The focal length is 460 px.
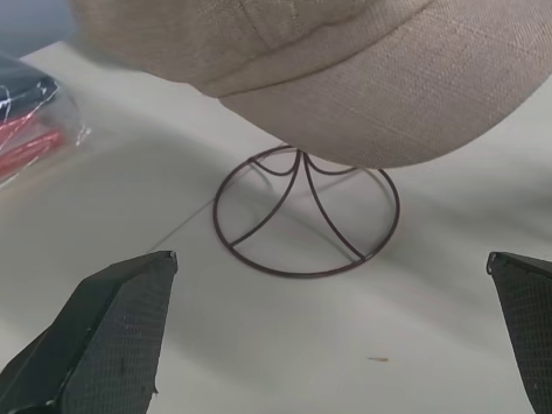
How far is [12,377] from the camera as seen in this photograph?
6.1 centimetres

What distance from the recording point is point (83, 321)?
68mm

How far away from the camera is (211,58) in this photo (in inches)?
5.94

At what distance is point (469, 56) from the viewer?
0.494ft

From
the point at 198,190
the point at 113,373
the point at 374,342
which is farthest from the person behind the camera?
the point at 198,190

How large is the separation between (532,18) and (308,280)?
0.22 m

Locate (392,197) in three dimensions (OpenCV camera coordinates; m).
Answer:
(0.098, -0.008, 0.386)

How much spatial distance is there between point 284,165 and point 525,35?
0.28 metres

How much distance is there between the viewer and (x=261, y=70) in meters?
0.15

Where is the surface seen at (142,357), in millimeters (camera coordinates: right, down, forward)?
(-24, 27, 82)

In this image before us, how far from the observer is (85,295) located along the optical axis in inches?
2.93

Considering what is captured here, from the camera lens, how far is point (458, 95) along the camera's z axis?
15.2cm

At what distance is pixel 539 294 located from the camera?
82 mm

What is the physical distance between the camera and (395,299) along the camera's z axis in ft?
1.03

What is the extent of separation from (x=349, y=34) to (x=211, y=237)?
0.24 metres

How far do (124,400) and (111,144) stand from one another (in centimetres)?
42.5

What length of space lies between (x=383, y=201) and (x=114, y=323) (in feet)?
1.09

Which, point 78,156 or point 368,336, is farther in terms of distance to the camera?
point 78,156

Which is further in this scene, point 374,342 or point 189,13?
point 374,342

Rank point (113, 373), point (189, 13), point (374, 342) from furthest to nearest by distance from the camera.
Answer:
point (374, 342) → point (189, 13) → point (113, 373)

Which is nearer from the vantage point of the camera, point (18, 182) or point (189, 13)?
point (189, 13)

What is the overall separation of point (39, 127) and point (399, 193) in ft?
1.12

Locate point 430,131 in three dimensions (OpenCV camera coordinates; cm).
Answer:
(5.2, -2.6, 15.6)
